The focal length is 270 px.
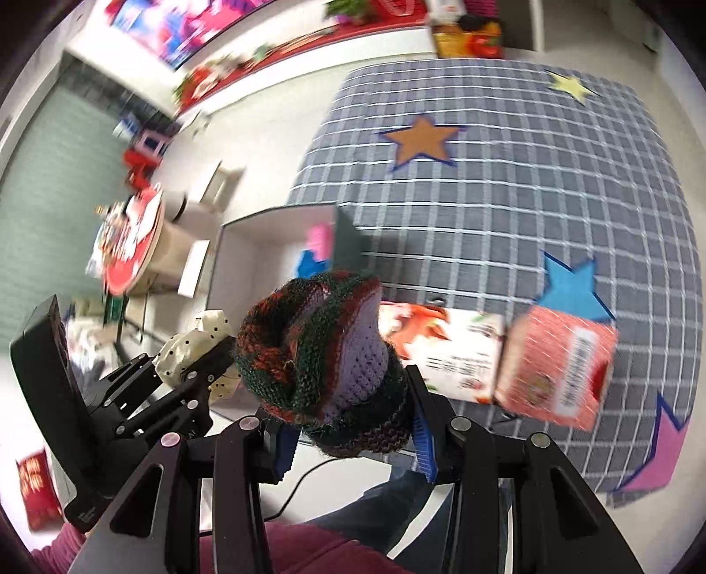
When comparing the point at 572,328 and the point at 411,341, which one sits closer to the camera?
the point at 572,328

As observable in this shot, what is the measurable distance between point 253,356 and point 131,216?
5.916ft

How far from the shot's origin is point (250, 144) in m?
1.526

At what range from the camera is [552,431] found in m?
0.247

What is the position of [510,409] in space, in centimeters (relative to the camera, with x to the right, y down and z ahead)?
(11.0, 7.7, 16.0)

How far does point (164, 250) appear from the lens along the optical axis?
1.167 m

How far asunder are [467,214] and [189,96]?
9.357 feet

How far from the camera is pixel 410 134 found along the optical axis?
0.413 meters

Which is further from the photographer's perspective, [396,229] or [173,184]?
[173,184]

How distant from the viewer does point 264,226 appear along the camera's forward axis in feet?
1.303

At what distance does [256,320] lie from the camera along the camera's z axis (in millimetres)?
76

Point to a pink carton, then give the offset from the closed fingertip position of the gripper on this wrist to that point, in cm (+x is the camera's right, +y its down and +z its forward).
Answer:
(556, 367), offset (14.3, 1.1, 2.4)

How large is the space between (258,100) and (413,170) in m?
2.099

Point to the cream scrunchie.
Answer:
[193, 353]

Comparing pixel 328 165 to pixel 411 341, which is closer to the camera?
pixel 411 341

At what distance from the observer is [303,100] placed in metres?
1.459

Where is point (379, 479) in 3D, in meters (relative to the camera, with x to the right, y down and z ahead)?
(0.090, 0.658, 0.853)

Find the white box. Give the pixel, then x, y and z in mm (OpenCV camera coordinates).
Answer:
(264, 239), at (-154, -106, 435)

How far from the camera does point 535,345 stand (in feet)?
0.536

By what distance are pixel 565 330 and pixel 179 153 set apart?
3057mm
